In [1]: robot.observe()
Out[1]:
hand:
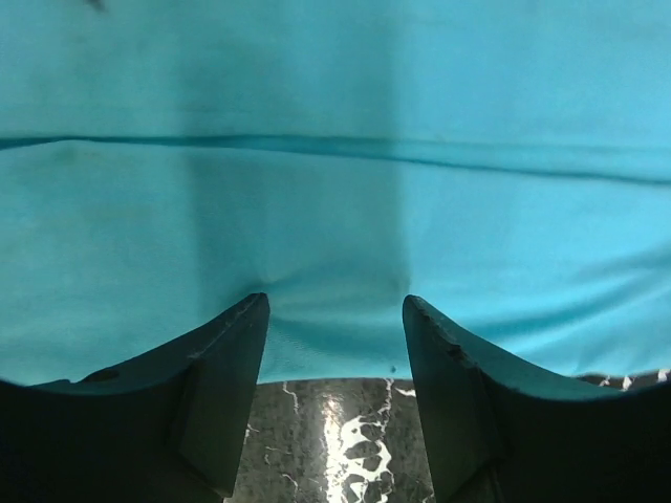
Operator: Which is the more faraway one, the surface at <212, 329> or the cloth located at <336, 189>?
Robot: cloth located at <336, 189>
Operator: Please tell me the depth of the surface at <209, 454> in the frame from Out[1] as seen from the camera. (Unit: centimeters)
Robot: 9.4
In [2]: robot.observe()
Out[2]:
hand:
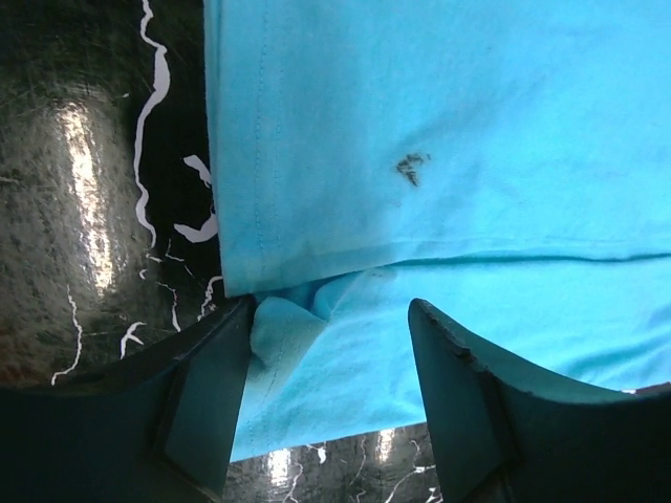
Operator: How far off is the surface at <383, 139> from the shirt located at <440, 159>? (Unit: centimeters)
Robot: 2.4
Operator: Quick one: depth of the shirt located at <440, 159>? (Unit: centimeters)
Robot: 15.2
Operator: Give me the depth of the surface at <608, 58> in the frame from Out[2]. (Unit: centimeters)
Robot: 15.7
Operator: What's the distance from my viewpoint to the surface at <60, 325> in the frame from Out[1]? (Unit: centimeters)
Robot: 14.3
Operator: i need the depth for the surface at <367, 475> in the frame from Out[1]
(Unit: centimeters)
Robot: 20.0
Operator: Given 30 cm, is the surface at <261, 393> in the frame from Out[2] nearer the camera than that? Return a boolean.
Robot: true
